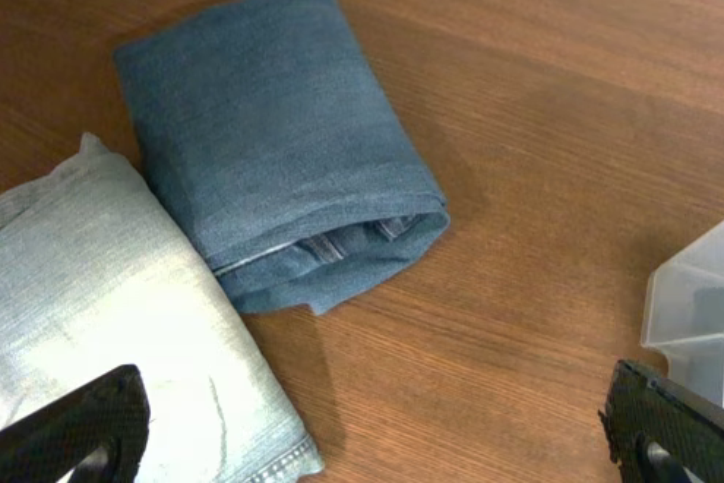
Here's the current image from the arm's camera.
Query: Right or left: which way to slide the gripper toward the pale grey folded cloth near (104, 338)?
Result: left
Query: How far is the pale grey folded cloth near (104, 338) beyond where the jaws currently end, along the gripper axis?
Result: roughly 15.1 cm
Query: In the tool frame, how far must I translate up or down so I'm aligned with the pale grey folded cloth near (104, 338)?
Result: 11.5 cm down
